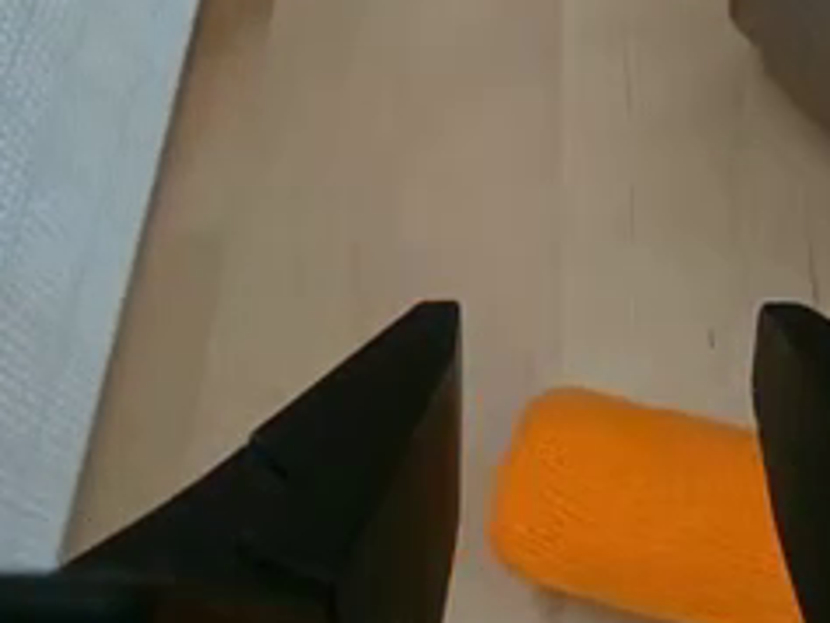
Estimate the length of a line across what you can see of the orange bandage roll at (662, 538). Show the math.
Physical size ≈ 3.9 cm
Opposite edges: (641, 615), (696, 416)
Size in pixels = √((696 − 641)² + (615 − 416)²) = 206 px
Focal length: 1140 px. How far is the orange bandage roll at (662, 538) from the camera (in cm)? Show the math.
Distance from the camera = focal length × physical size / size in pixels = 1140 × 3.9 / 206 = 21.6 cm
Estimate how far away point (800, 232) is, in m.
0.279
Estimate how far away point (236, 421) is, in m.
0.285
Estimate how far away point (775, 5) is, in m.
0.283
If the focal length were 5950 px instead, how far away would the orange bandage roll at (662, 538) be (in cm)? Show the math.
Distance from the camera = focal length × physical size / size in pixels = 5950 × 3.9 / 206 = 112.6 cm
